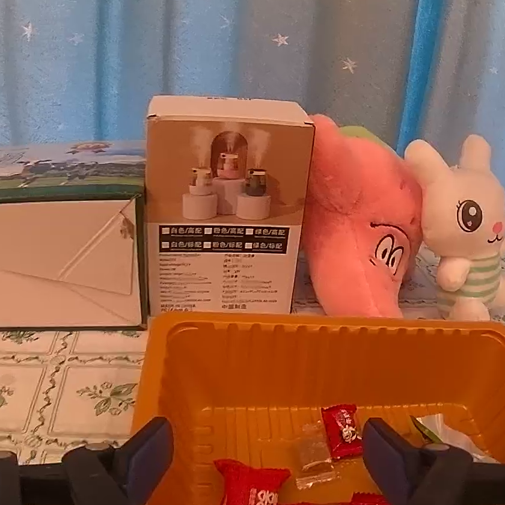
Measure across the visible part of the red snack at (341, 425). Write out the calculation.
Actual span ≈ 3.7 cm
Edges: (338, 405), (348, 457)
Span in pixels = sqrt((348 - 338)^2 + (457 - 405)^2) = 53 px
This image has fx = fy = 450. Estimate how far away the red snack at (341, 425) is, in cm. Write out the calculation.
Depth = focal length * actual span / span in pixels = 450 * 3.7 / 53 = 31.4 cm
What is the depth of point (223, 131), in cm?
32.5
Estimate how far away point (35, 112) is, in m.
0.589
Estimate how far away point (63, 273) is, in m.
0.345
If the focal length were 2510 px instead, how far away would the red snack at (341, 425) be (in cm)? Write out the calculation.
Depth = focal length * actual span / span in pixels = 2510 * 3.7 / 53 = 175.2 cm
